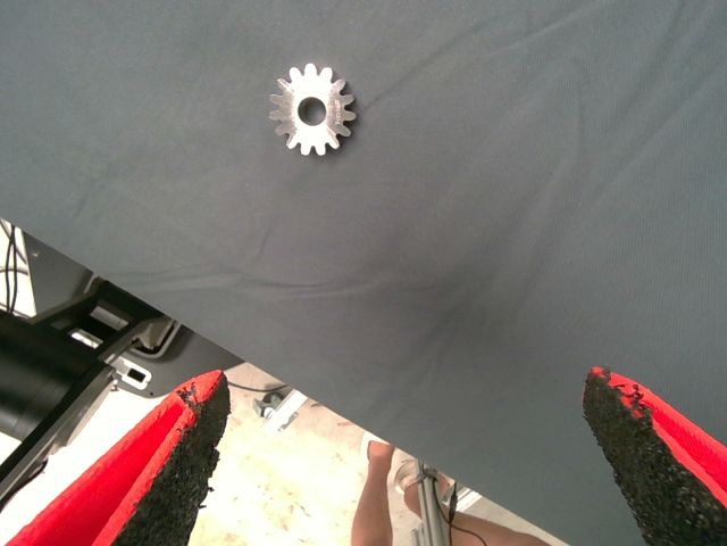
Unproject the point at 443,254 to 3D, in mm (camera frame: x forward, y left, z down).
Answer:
(314, -52, -9)

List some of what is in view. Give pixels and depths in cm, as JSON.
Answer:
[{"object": "gear", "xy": [312, 108], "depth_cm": 27.2}]

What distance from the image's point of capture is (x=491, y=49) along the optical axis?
25.9 cm

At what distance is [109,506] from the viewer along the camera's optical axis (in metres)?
0.066

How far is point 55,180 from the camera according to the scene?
29.4 centimetres

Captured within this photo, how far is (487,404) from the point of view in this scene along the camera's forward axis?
14.47 inches

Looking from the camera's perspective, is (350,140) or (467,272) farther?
(467,272)

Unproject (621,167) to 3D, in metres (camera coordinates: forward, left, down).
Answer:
(0.287, -0.167, -0.066)

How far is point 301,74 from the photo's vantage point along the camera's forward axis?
0.864 ft

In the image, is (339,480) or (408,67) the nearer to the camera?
(408,67)

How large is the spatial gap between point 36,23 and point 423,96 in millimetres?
234

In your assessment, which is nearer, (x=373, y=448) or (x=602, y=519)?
(x=602, y=519)

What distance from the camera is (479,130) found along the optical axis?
0.913 feet

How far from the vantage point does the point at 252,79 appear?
0.870ft

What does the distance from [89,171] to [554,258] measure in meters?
0.329

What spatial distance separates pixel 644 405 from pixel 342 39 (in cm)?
24.8

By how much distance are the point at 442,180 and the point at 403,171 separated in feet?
0.088

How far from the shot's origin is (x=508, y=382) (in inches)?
14.08
